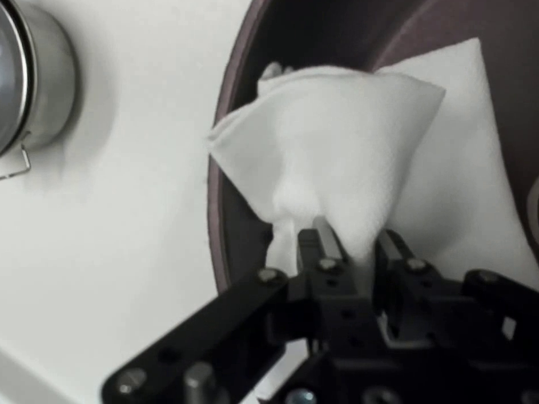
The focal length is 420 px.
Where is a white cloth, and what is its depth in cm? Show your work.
Pixel: (324, 150)
Endpoints: (247, 200), (504, 166)
Size in the image = sqrt((504 - 247)**2 + (200 - 166)**2) = 259 px
Real size ~ 9.8 cm
Depth = focal length * real size / size in the image = 420 * 9.8 / 259 = 15.9 cm
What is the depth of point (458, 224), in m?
0.160
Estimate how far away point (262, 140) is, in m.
0.158
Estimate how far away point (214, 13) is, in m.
0.220
